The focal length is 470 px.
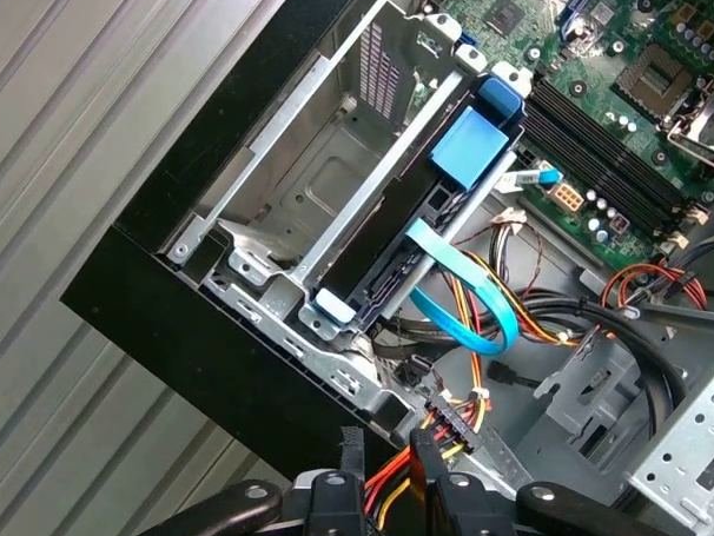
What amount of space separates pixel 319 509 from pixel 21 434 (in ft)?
1.18

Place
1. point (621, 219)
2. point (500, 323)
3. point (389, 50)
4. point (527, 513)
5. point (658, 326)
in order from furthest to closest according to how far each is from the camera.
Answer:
point (621, 219) > point (658, 326) > point (389, 50) > point (500, 323) > point (527, 513)

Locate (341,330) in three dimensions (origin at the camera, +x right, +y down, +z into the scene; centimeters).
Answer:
(-0.6, 2.5, 18.5)

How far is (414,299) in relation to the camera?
237 mm

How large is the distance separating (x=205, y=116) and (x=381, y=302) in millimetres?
97

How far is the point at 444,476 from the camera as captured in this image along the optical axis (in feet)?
0.38

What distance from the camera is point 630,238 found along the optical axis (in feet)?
1.06

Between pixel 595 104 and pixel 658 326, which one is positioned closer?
pixel 658 326

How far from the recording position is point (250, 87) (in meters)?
0.17

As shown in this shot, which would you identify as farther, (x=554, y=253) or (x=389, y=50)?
(x=554, y=253)

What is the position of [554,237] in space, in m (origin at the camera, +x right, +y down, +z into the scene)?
(0.142, -0.022, 0.334)

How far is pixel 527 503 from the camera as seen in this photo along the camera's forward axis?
10.3cm

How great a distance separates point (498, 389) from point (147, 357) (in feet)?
0.84

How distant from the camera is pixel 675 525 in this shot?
189 millimetres

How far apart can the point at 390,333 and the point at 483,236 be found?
105 millimetres

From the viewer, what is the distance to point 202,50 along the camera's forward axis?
342 mm

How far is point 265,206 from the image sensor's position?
33.6 centimetres

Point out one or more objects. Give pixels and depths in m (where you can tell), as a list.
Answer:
- disk (394, 258): 0.189 m
- blue data cable (495, 297)
